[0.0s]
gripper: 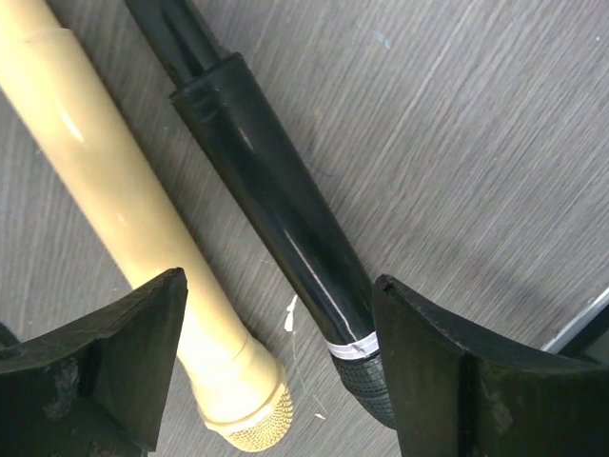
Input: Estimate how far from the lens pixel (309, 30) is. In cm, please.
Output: 16.2
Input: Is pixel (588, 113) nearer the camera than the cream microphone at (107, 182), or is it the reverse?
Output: cream microphone at (107, 182)
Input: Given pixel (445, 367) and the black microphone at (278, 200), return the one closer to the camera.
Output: pixel (445, 367)
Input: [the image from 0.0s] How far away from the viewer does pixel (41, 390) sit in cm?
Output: 6.1
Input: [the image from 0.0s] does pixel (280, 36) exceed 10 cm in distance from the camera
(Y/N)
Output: Y
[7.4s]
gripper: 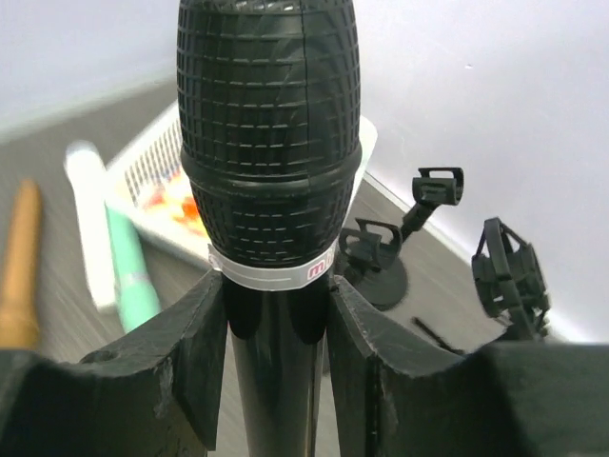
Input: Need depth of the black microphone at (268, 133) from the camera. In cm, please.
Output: 8.5
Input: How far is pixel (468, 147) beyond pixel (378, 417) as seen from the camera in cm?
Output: 55.9
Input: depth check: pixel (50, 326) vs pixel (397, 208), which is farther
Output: pixel (397, 208)
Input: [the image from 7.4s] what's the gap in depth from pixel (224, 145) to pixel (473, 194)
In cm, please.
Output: 56.3
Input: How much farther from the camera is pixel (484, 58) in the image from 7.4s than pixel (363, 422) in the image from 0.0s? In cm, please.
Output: 27.4
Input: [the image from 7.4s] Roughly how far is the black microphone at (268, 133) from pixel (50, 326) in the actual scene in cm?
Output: 45.6
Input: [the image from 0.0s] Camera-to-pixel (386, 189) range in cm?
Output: 19.7
